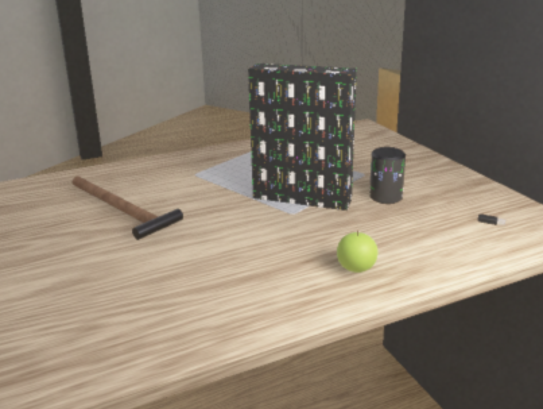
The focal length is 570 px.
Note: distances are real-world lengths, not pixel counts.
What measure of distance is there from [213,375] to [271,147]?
0.54m

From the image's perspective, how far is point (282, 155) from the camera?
1221 millimetres

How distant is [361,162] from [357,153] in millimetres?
67

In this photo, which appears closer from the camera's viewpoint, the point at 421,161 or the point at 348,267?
the point at 348,267

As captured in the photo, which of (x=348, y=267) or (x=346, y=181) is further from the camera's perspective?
(x=346, y=181)

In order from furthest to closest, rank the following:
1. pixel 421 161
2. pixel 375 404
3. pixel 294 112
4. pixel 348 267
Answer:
1. pixel 375 404
2. pixel 421 161
3. pixel 294 112
4. pixel 348 267

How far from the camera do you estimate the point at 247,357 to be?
33.01 inches

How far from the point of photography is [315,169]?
1.21 meters

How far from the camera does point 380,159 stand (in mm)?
1214

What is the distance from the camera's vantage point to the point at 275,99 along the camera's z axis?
1.17 metres

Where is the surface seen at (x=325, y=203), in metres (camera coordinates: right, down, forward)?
(0.117, -0.004, 1.237)

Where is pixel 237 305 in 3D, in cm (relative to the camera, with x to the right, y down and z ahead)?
(-5.5, 16.4, 94.2)

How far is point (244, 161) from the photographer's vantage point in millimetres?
1493

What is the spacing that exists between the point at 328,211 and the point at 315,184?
64 mm

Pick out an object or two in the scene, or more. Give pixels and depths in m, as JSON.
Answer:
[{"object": "can", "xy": [387, 174], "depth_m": 1.222}, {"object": "box", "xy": [302, 134], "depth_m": 1.183}, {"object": "hammer", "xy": [131, 209], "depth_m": 1.210}]

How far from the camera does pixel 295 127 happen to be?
3.877 feet

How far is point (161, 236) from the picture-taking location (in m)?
1.15

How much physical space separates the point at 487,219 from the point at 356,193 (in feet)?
0.94
